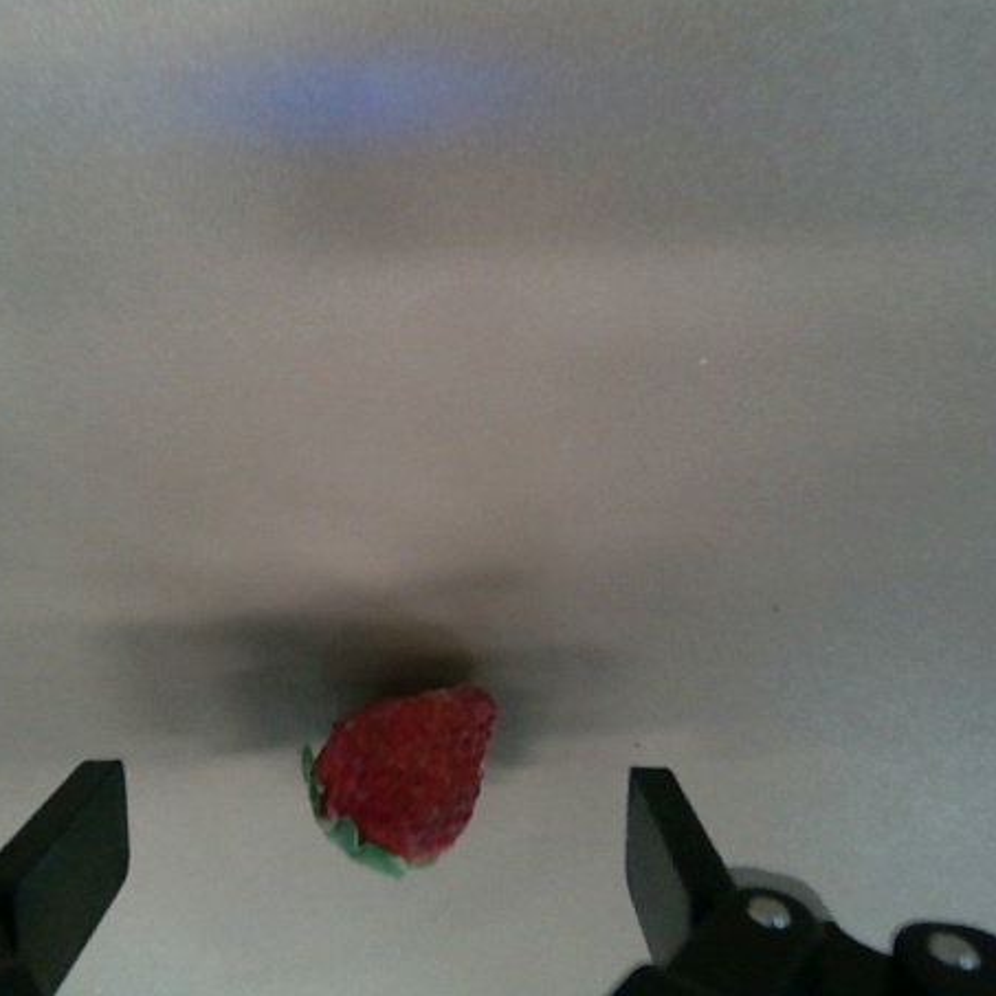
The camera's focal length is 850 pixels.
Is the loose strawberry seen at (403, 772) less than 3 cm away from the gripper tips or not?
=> yes
